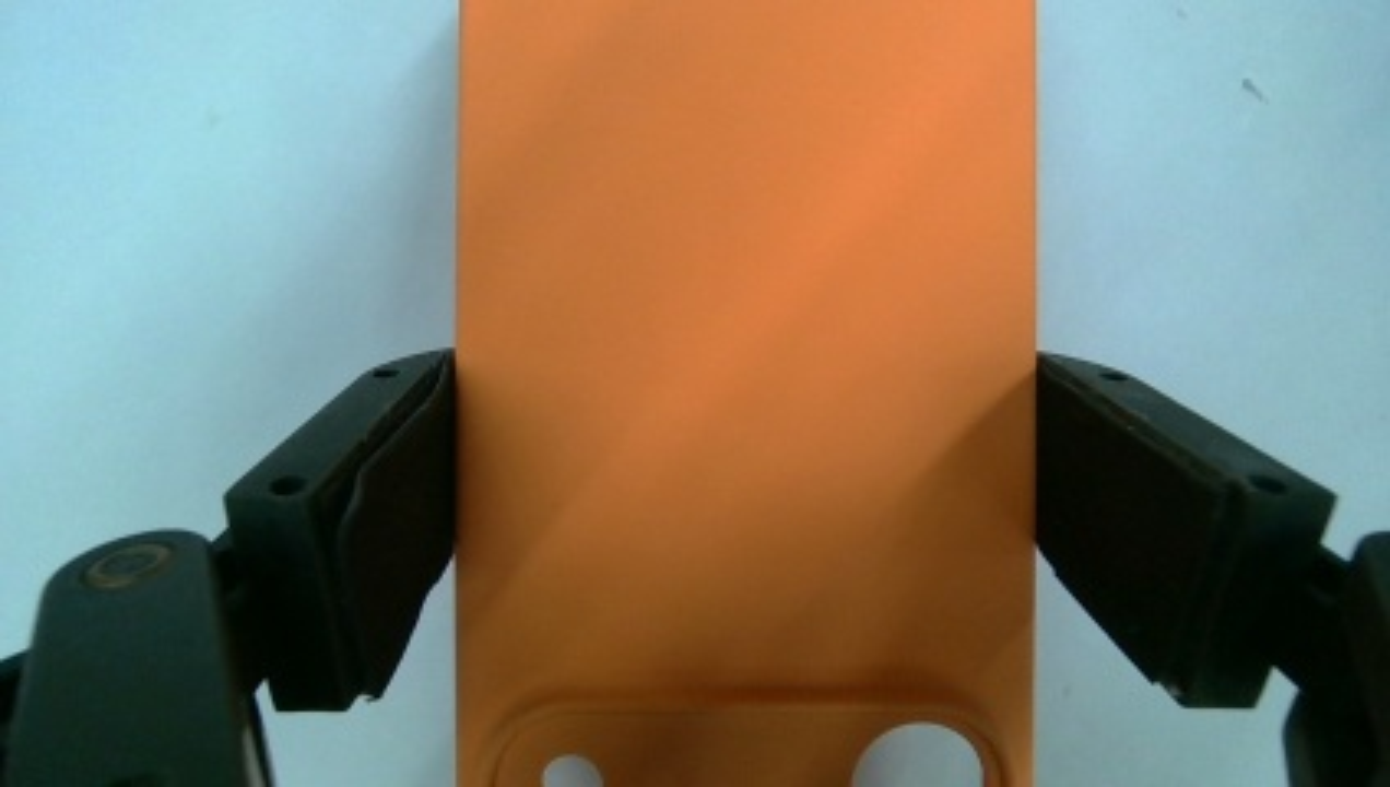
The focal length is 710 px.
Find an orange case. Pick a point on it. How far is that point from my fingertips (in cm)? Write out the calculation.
Where the fingertips would meet: at (758, 406), depth ≈ 11.2 cm
Orange case: at (745, 195), depth ≈ 8.4 cm
Ahead = object depth - fingertip depth = 8.4 - 11.2 = -2.8 cm
Right of the fingertips ≈ -0.4 cm
Down from the fingertips ≈ -2.5 cm
Distance = √(ahead² + right² + down²) = √((-2.8)² + (-0.4)² + (-2.5)²) = 3.8 cm
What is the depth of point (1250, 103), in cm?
12.8
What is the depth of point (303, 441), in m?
0.069
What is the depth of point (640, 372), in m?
0.084
